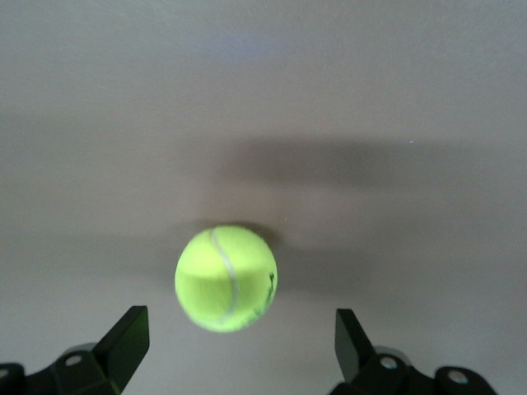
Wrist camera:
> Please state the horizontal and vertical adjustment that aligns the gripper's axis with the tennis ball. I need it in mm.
I'd say 10 millimeters to the left and 17 millimeters up.
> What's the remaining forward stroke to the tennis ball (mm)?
Approximately 6 millimeters.
